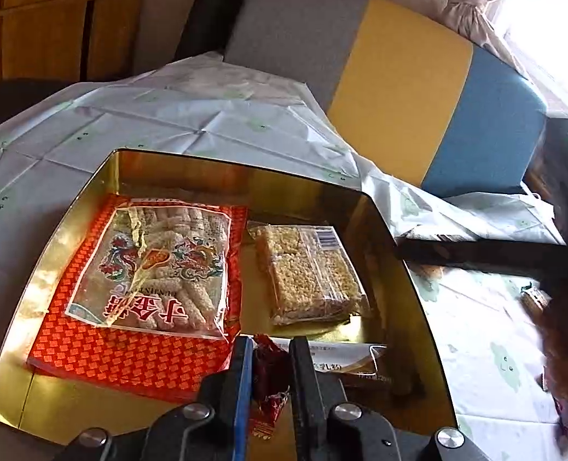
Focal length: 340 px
- The small red-wrapped candy at pixel (268, 371) and the white-labelled pack at pixel (348, 360): which one is nearer to the camera? Reply in plain English.
- That's the small red-wrapped candy.
- Is the gold tray at pixel (14, 368) out past 30 centimetres from the camera?
- No
- farther from camera: the spot at pixel (161, 398) or the spot at pixel (208, 135)? Reply in plain English.
- Farther: the spot at pixel (208, 135)
- If you measured straight from the spot at pixel (161, 398) to the spot at pixel (142, 63) with a ruler, what would you get? In cm, please. Reply in plain English.
- Around 146.0 centimetres.
- What's the camera's distance to the spot at pixel (56, 266)? In cm, please. Reply in plain English.
- 19.9 centimetres.
- What is the depth value of the spot at pixel (278, 4)? In cm, please. Reply in plain English.
- Approximately 88.1 centimetres.
- Estimate how far from the lens the spot at pixel (395, 35) is. In cm, please. Reply in plain English.
- 87.1 centimetres.
- Estimate how far from the lens the spot at pixel (142, 63) is. In cm, please. Reply in plain English.
- 124.5 centimetres from the camera.
